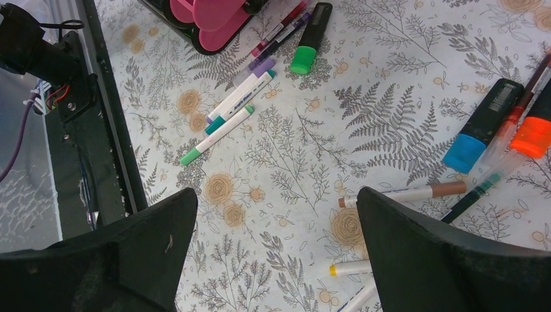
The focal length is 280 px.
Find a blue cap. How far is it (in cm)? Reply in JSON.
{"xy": [467, 149], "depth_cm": 27.3}
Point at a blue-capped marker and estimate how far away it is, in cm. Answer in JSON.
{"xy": [266, 77], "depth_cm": 37.6}
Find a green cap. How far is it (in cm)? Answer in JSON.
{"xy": [305, 54], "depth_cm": 35.8}
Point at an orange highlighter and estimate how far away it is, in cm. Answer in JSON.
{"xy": [531, 142], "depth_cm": 25.6}
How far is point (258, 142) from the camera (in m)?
0.364
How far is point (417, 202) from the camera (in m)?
0.287
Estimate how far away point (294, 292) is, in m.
0.303
